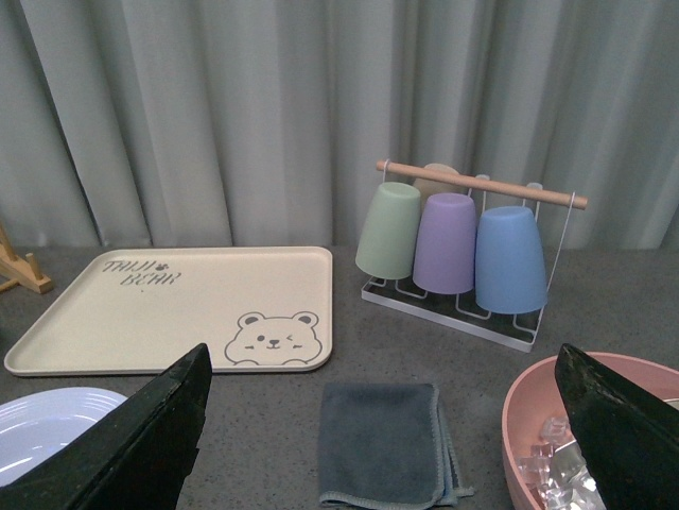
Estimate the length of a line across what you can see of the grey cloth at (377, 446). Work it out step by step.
Physical size ≈ 12.2 cm
Endpoints: (318, 446), (452, 446)
Apparent size = 452 − 318 = 134 px
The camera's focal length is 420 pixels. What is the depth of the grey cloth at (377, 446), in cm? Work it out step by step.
Distance = focal length × physical size / apparent size = 420 × 12.2 / 134 = 38.2 cm
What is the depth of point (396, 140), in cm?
65.1
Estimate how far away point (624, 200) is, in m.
0.707
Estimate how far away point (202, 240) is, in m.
0.723
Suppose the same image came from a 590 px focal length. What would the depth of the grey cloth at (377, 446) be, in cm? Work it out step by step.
Distance = focal length × physical size / apparent size = 590 × 12.2 / 134 = 53.7 cm
